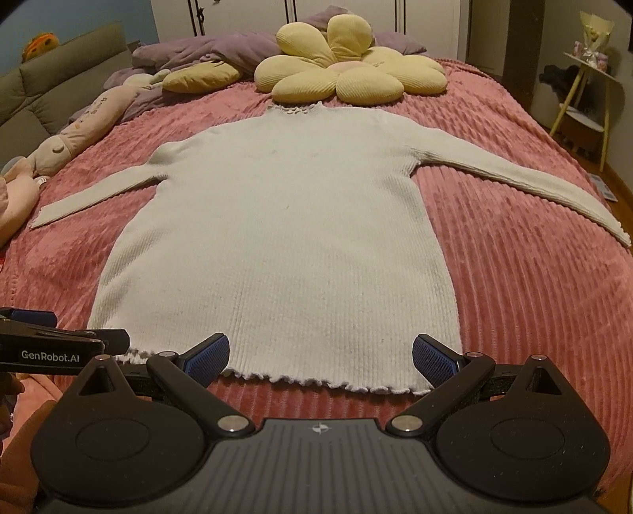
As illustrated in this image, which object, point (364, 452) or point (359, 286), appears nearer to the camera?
point (364, 452)

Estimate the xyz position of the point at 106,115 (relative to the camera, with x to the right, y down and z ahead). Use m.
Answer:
(-0.742, -0.528, 0.722)

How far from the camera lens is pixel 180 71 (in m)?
0.792

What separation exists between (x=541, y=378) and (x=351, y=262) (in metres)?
0.224

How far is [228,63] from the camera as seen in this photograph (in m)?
0.807

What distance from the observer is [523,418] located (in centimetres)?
4.9

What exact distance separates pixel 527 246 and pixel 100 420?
14.42 inches

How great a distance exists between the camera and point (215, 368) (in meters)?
0.117

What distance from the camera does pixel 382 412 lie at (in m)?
0.201

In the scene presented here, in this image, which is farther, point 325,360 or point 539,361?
point 325,360

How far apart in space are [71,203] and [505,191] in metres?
0.821

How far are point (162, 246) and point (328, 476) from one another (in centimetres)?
34.8

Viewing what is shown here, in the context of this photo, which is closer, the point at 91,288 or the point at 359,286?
the point at 359,286

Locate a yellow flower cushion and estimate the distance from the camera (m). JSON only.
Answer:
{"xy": [347, 75], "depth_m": 0.586}

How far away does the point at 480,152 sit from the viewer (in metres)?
0.404

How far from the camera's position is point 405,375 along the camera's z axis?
0.694 feet

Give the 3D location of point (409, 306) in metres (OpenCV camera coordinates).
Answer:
(0.078, 0.034, 0.246)

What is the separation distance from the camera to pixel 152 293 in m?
0.283
